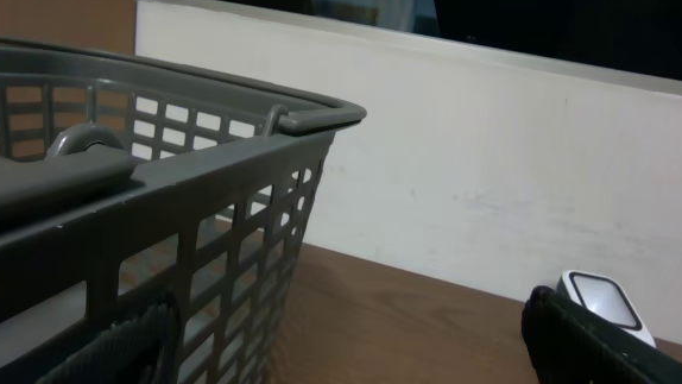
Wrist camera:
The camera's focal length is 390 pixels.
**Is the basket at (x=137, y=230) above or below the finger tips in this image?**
above

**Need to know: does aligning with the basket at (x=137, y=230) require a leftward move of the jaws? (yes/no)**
yes

